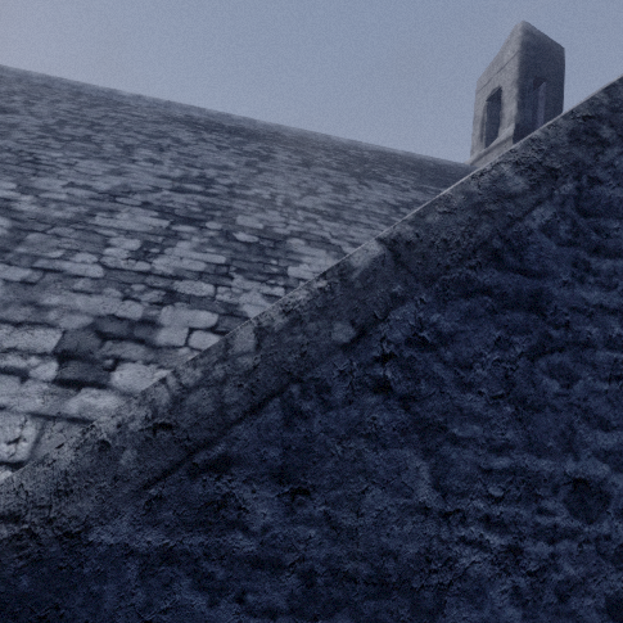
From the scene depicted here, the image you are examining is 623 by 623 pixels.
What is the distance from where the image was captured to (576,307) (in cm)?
213

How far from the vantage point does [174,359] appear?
9.38 ft

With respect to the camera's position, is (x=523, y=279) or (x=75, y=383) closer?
(x=523, y=279)

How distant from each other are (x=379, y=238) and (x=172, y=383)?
3.76 feet

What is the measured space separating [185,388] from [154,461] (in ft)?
0.95

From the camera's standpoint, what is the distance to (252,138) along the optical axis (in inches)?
309

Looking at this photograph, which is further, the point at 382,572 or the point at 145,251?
the point at 145,251

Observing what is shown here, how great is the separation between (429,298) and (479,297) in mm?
257

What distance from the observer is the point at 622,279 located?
2222 millimetres

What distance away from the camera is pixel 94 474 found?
4.92ft

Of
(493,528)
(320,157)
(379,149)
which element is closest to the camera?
(493,528)

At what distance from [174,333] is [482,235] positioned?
2.19 meters

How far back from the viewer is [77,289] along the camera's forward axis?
314cm

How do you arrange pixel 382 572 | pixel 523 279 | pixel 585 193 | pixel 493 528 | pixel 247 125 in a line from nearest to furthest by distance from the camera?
pixel 382 572 < pixel 493 528 < pixel 523 279 < pixel 585 193 < pixel 247 125

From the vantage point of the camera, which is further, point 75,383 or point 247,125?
point 247,125

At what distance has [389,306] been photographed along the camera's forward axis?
73.2 inches

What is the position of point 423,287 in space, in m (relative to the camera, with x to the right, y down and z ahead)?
(0.50, -0.12, 1.91)

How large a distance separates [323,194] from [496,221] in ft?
14.1

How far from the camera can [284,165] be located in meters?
6.75

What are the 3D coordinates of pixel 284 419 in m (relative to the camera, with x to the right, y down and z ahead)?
(-0.11, 0.43, 1.69)

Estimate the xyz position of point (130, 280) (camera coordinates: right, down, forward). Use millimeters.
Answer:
(-1558, -268, 3398)

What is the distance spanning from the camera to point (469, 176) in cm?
215

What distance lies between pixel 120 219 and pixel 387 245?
10.8 feet
